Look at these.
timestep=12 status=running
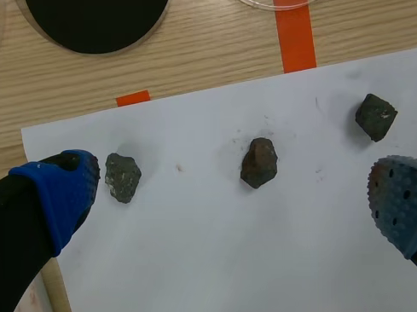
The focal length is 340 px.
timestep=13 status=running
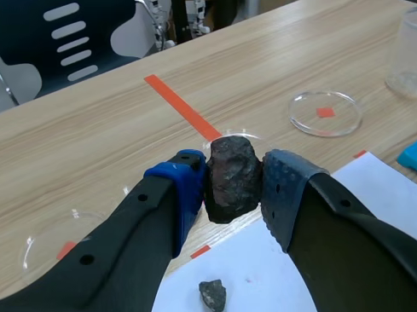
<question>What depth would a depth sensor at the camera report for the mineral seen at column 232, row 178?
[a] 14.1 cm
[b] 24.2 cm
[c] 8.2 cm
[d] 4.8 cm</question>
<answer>a</answer>
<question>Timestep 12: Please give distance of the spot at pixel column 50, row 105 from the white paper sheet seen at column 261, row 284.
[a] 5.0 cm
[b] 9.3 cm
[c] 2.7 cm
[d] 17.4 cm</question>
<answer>d</answer>
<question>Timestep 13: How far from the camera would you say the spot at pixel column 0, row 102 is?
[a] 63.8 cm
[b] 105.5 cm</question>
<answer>b</answer>
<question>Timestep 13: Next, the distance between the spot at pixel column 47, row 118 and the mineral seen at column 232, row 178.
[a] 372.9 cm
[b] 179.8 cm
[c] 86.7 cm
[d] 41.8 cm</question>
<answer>d</answer>
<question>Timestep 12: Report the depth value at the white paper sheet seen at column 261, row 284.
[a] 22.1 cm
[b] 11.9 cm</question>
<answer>a</answer>
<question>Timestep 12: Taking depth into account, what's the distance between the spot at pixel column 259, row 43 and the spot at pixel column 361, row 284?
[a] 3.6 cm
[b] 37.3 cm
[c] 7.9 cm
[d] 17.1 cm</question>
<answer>d</answer>
